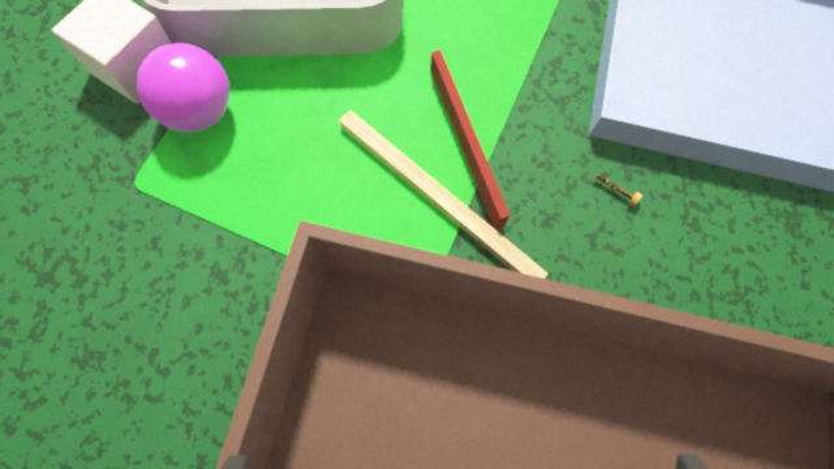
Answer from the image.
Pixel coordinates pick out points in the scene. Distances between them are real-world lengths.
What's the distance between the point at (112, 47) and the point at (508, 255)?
~340 millimetres.

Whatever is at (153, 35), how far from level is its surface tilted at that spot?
~90 degrees.

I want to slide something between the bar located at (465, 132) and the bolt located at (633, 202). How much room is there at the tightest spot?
~86 millimetres.

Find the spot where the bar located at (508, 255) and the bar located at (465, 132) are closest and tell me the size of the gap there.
~4 millimetres.

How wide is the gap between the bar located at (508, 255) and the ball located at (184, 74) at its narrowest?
~88 millimetres.

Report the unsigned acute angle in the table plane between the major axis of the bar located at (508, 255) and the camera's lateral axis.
~42 degrees.

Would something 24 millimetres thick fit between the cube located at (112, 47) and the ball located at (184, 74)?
No.

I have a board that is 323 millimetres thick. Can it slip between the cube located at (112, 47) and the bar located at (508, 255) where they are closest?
No.

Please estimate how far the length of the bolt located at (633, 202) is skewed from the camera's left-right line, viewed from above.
~35 degrees.

